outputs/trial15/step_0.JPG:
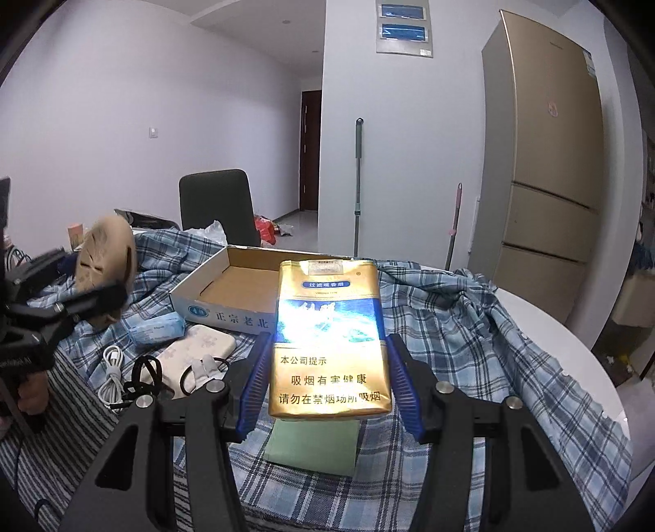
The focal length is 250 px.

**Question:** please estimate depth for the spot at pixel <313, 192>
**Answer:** Approx. 4167 millimetres

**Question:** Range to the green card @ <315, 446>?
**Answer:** Approx. 165 millimetres

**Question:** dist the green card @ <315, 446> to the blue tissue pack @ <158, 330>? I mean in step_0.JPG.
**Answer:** Approx. 220 millimetres

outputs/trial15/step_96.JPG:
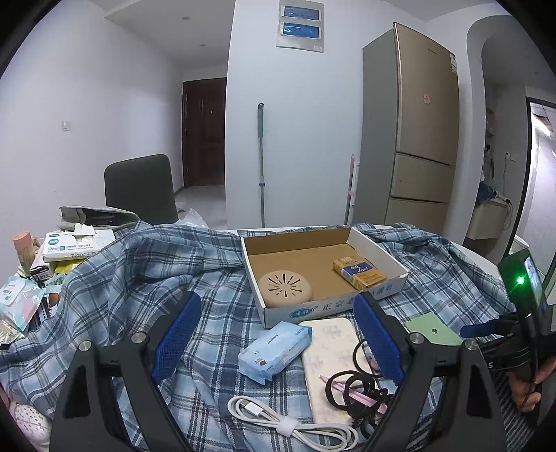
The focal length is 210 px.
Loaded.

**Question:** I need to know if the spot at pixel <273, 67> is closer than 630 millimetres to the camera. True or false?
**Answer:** False

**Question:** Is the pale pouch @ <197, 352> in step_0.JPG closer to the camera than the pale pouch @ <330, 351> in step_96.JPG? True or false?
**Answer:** False

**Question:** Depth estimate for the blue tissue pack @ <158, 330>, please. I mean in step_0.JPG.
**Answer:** Approx. 247 millimetres

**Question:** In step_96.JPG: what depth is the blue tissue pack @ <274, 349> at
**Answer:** Approx. 189 millimetres

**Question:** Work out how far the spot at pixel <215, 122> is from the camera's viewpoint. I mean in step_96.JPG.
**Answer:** Approx. 3437 millimetres

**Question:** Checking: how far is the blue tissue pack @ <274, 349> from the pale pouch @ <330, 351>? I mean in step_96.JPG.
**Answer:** Approx. 68 millimetres

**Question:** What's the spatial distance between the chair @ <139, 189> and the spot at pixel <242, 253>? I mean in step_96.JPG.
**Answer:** Approx. 796 millimetres

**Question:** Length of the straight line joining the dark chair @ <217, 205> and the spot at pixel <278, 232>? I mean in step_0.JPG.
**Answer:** Approx. 2068 millimetres

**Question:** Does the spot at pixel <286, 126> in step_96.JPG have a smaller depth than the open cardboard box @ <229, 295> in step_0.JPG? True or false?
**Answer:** False

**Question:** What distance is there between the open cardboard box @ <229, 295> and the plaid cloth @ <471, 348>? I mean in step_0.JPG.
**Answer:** Approx. 353 millimetres

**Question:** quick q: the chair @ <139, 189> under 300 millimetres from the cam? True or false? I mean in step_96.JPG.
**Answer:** False

